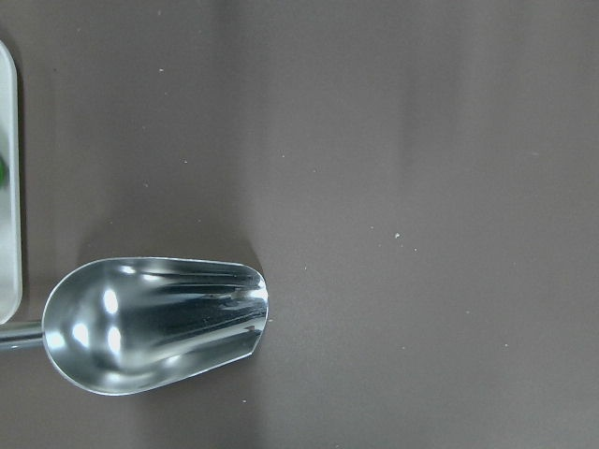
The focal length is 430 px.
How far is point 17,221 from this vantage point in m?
0.315

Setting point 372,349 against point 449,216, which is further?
point 372,349

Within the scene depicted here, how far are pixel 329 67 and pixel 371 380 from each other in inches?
9.21

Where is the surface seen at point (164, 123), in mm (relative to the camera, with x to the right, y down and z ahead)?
(-96, -70, 303)

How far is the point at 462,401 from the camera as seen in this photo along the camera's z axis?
33.7 centimetres

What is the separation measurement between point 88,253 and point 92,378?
0.089 m

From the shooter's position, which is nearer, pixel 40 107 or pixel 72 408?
pixel 40 107

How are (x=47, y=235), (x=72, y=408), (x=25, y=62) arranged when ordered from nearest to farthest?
(x=25, y=62)
(x=47, y=235)
(x=72, y=408)

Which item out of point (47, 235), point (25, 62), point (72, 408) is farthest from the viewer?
point (72, 408)

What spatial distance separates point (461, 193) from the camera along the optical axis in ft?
1.009

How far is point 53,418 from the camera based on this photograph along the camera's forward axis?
348mm

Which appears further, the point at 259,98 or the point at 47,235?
the point at 47,235

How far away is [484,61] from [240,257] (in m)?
0.218

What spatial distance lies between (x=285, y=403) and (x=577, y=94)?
309 mm

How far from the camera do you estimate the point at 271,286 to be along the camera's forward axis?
1.063ft

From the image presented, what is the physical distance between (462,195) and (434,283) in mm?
68

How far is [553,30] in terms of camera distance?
0.286m

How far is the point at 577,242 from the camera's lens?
0.312 m

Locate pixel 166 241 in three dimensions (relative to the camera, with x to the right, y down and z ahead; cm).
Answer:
(-9.9, 1.4, 32.0)

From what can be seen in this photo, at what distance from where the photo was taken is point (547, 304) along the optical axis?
321 millimetres

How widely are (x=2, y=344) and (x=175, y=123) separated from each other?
7.33 inches

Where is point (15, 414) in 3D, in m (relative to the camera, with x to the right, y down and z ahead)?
(-0.231, 0.156, 0.349)

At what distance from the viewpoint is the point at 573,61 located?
28.9 cm
